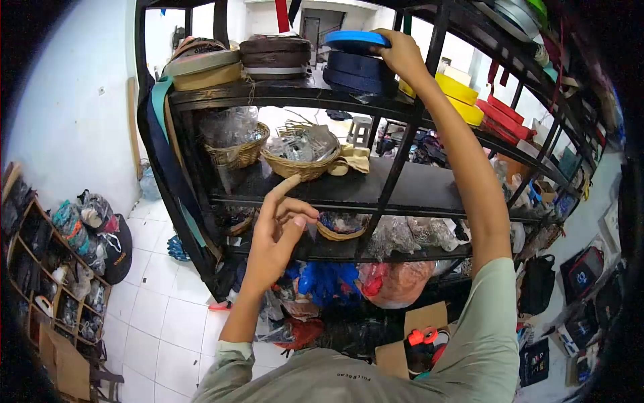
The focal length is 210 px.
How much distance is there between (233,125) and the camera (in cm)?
52.1

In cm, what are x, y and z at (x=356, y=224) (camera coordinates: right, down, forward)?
(12.2, 4.5, 68.8)

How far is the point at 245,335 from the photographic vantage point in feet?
0.990

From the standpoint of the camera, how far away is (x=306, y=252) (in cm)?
75.8

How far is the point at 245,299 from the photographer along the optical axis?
0.889ft

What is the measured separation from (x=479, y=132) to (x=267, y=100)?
471 millimetres

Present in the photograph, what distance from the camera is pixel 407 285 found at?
81.0cm

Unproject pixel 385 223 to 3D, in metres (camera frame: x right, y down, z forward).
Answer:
(0.223, 0.041, 0.682)

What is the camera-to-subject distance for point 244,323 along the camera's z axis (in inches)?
11.46

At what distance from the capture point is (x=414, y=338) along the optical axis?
2.520ft

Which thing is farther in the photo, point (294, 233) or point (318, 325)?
point (318, 325)

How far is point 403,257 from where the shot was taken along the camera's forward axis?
2.604 feet

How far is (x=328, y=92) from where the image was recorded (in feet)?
1.058

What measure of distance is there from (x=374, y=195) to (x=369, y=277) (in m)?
0.370

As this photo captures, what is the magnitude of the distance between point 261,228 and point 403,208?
16.83 inches

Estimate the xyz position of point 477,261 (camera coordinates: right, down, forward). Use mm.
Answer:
(210, 67, 211)

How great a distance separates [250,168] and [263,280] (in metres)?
0.407

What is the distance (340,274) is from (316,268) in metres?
0.101

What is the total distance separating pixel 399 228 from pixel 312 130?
0.497 m
